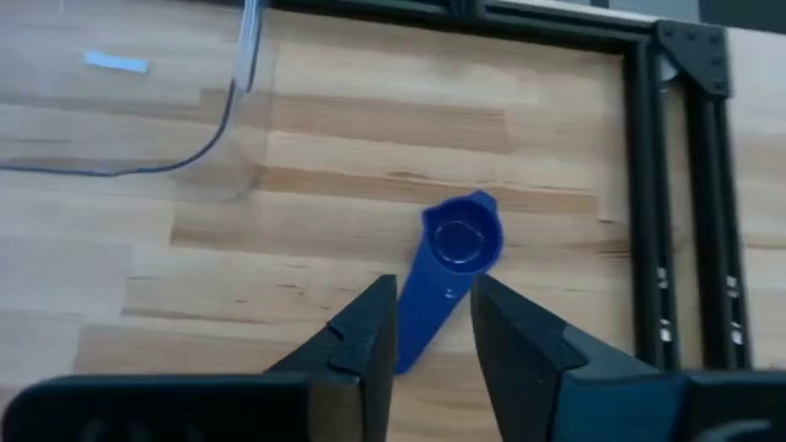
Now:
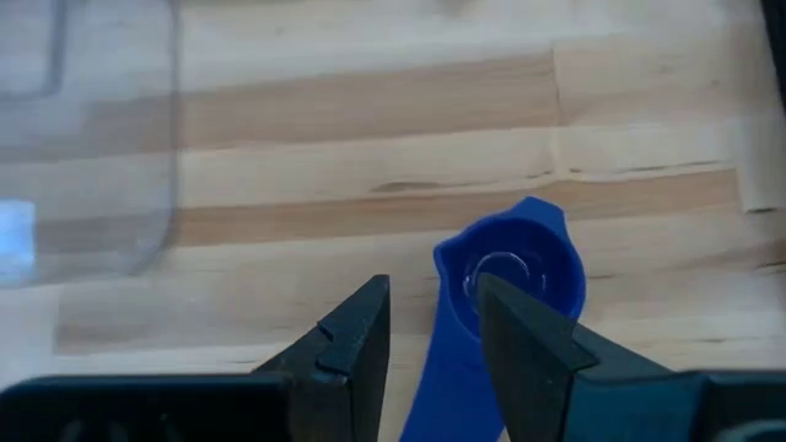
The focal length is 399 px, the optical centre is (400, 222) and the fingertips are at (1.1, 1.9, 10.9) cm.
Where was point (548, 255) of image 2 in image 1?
[485, 227]
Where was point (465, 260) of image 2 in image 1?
[438, 222]
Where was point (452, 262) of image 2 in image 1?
[430, 221]
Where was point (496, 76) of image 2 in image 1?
[469, 118]
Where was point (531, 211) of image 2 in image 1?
[480, 199]
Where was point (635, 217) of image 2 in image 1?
[537, 214]
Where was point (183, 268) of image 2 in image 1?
[261, 203]
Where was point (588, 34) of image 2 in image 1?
[527, 103]
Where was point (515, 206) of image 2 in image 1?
[472, 194]
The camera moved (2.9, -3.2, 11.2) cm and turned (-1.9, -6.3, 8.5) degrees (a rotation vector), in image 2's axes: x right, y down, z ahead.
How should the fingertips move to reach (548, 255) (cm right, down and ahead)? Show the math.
Match in image 1: (485, 227)
Lens distortion: small
Without the rotation = (485, 227) rotated by (1.9, 6.3, -8.5) degrees = (531, 197)
Shift in y = 197 − 255 = -58 px
Pixels from centre = 197 − 222 = -25 px
Depth = (focal length × move down − pixels from centre × move ahead) ÷ shift = (399 × (-3.2) − (-25) × 11.2) ÷ (-58) = (-1276.8 − (-280)) ÷ (-58) = -996.8 ÷ (-58) = 17.2 cm
Right of the camera = (x − centre x) × depth ÷ focal length = (548 − 400) × 17.2 ÷ 399 = 6.4 cm
Down from the camera = (y − centre y) × depth ÷ focal length = (255 − 222) × 17.2 ÷ 399 = 1.4 cm
Offset = (right, down, depth) − fingertips = (6.4, 1.4, 17.2) − (1.1, 1.9, 10.9) = (5.3, -0.5, 6.3) cm
If I closed now, would that point be between the fingertips? no
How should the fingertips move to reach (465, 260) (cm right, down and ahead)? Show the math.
Match in image 1: (438, 222)
Lens distortion: small
Without the rotation = (438, 222) rotated by (1.9, 6.3, -8.5) degrees = (481, 200)
Shift in y = 200 − 260 = -60 px
Pixels from centre = 200 − 222 = -22 px
Depth = (focal length × move down − pixels from centre × move ahead) ÷ shift = (399 × (-3.2) − (-22) × 11.2) ÷ (-60) = (-1276.8 − (-246.4)) ÷ (-60) = -1030.4 ÷ (-60) = 17.2 cm
Right of the camera = (x − centre x) × depth ÷ focal length = (465 − 400) × 17.2 ÷ 399 = 2.8 cm
Down from the camera = (y − centre y) × depth ÷ focal length = (260 − 222) × 17.2 ÷ 399 = 1.6 cm
Offset = (right, down, depth) − fingertips = (2.8, 1.6, 17.2) − (1.1, 1.9, 10.9) = (1.7, -0.3, 6.3) cm
If I closed now, would that point be between the fingertips? no
